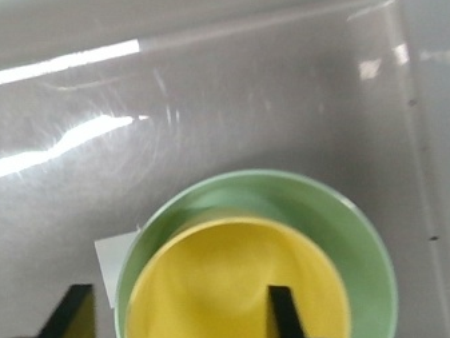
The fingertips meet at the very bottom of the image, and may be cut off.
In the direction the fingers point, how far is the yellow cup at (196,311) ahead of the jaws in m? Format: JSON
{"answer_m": 0.078}

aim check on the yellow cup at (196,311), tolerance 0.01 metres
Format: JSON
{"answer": false}

